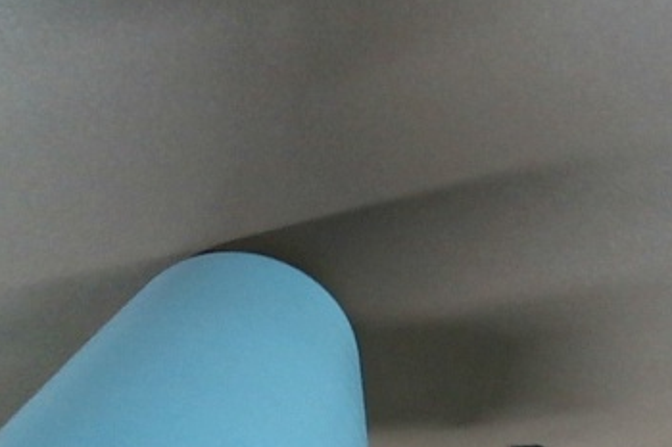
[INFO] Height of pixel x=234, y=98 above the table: 0 millimeters.
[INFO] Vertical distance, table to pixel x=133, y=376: 61 millimeters.
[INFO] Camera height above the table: 162 millimeters.
